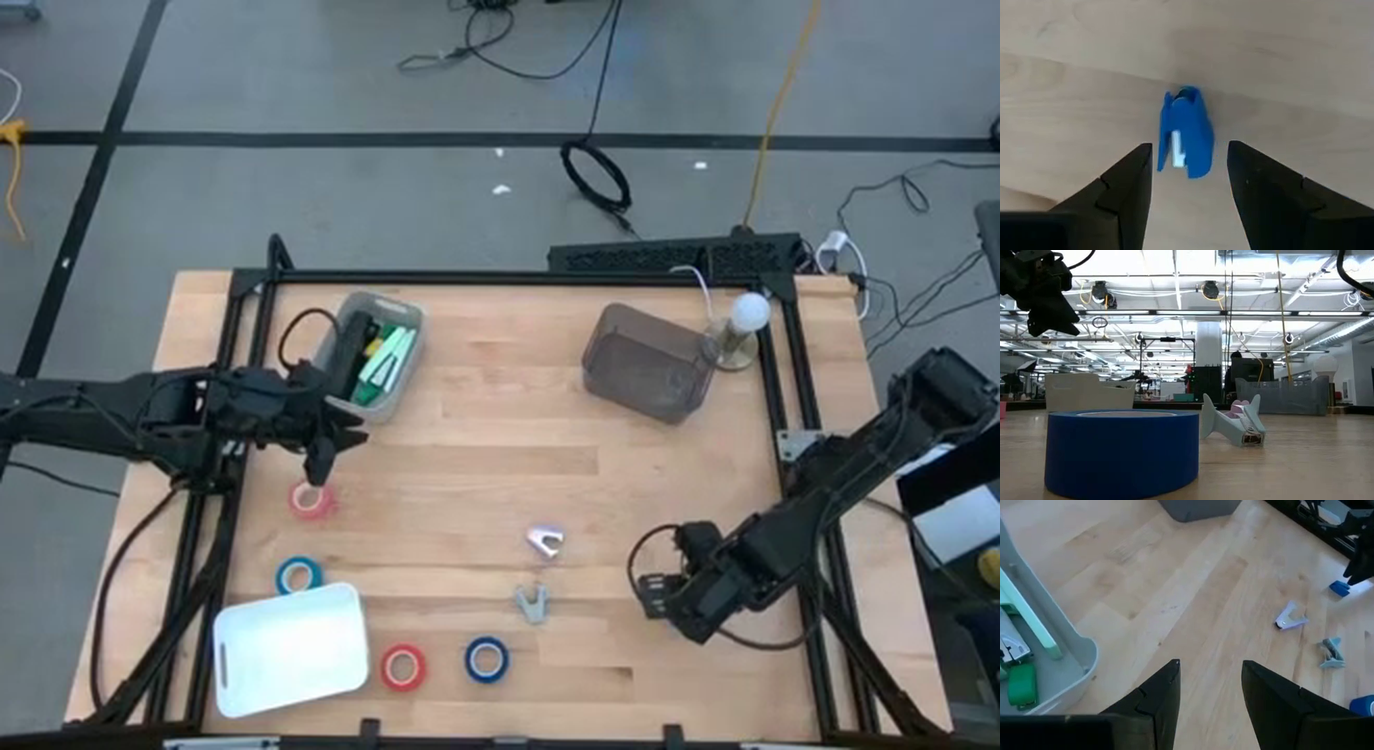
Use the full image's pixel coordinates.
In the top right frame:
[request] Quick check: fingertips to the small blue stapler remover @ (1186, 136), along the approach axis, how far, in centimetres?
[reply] Still 0.9 centimetres.
